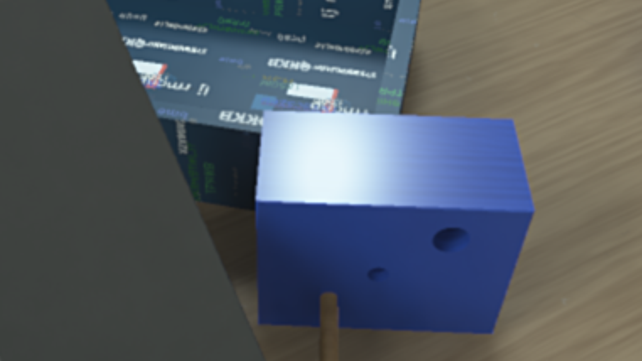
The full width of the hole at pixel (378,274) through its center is 7 mm.
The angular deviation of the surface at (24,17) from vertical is 55 degrees.
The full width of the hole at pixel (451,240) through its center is 12 mm.
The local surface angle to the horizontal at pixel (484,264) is 90 degrees.
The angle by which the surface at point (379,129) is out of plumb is 90 degrees.
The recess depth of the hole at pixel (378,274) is 4 mm.
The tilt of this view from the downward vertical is 46 degrees.
